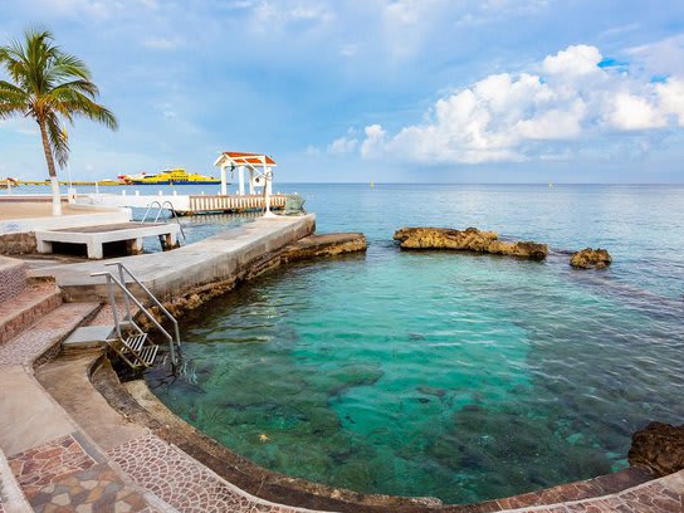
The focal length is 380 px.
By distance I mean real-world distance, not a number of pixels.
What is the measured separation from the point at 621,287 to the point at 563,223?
94.4ft

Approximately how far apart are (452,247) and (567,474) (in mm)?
18412

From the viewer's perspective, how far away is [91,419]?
185 inches

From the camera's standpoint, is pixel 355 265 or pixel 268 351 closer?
pixel 268 351

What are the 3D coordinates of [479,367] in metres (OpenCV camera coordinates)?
(2.93, 2.36, 8.02)

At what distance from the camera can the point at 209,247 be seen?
14.6 meters

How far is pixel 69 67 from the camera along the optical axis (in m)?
14.4

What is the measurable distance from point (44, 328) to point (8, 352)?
111 centimetres

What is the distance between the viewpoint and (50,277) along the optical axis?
9029mm

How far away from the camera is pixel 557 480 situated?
4.84 meters

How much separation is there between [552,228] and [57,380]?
38792mm

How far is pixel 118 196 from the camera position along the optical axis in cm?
3291

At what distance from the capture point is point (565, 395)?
22.6 ft

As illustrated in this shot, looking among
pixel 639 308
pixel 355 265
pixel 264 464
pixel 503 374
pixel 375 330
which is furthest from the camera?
pixel 355 265

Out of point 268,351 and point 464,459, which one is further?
point 268,351

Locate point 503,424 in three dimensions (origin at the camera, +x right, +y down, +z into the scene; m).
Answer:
(2.61, 2.70, 6.06)

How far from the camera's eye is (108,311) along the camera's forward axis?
8.56 metres

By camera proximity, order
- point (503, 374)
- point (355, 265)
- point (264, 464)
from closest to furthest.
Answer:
1. point (264, 464)
2. point (503, 374)
3. point (355, 265)

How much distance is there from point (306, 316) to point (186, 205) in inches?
1101

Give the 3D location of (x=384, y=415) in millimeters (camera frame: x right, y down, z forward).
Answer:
(716, 2661, 6392)

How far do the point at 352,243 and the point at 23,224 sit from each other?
47.0 ft

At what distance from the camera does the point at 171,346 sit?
708 centimetres

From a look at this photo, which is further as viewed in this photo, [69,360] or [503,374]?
[503,374]
